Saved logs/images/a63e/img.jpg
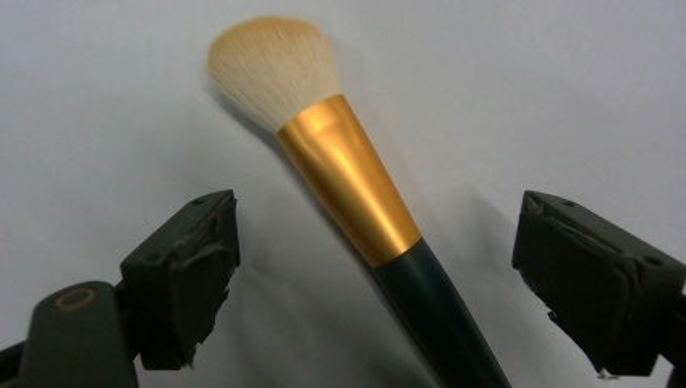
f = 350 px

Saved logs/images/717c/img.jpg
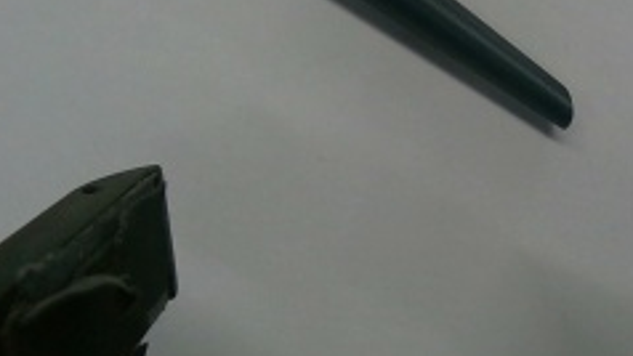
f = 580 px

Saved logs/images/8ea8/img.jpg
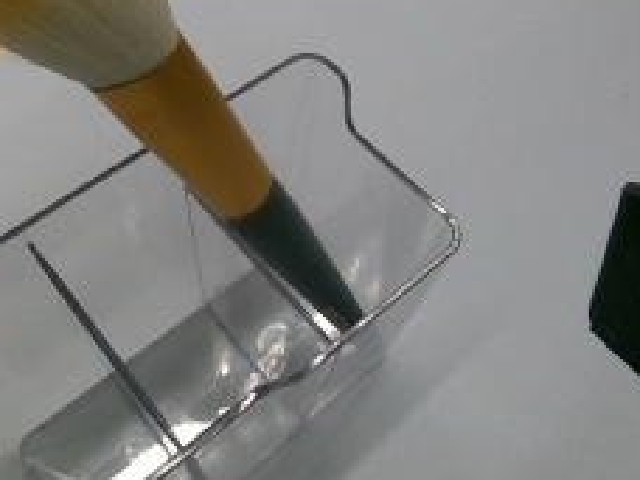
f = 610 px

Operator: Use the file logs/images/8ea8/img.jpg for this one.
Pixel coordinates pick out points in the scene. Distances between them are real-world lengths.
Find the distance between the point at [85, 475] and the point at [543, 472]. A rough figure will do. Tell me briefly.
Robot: Estimated: 154 millimetres.
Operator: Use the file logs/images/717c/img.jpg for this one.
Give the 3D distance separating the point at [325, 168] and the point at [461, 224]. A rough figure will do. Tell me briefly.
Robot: Around 38 millimetres, point to point.
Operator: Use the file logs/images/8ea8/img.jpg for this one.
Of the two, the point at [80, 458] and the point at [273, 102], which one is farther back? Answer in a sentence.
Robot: The point at [80, 458] is the more distant one.
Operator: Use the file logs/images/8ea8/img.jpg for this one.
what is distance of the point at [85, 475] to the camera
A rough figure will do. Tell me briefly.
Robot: Looks like 193 millimetres.
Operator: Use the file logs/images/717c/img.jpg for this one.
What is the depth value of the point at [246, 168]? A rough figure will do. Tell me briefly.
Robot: Depth: 157 millimetres.
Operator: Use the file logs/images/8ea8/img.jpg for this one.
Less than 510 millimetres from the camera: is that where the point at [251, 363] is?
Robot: yes
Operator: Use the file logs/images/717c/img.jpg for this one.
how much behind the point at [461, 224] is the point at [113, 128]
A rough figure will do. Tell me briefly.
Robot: 27 millimetres behind.
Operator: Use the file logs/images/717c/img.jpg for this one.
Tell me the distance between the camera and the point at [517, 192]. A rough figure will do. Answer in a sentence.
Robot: Its depth is about 140 millimetres.
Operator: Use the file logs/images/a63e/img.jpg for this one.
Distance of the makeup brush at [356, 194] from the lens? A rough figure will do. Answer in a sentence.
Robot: I'd estimate 94 millimetres.
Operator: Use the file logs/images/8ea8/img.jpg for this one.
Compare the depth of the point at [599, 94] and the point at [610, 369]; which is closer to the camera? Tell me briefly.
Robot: the point at [610, 369]
